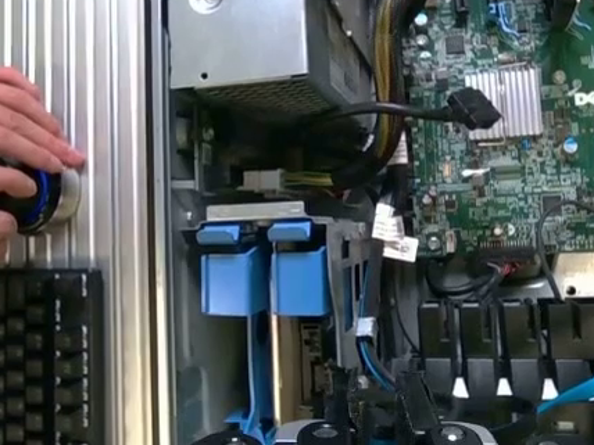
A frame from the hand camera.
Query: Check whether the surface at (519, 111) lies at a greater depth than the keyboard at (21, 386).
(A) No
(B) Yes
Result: A
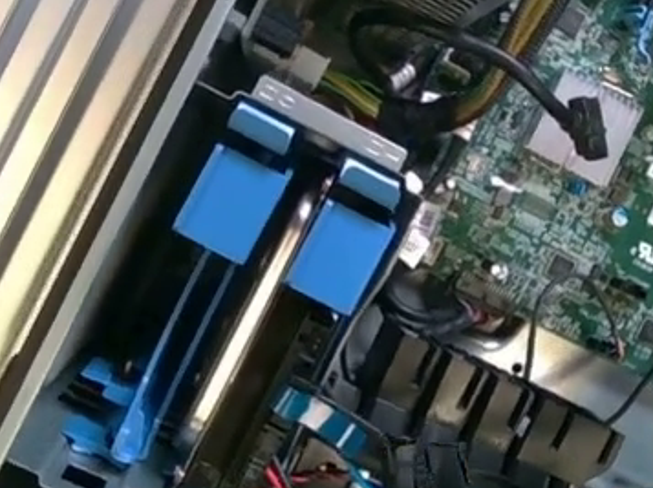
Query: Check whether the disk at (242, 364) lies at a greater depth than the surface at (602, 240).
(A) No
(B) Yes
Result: A
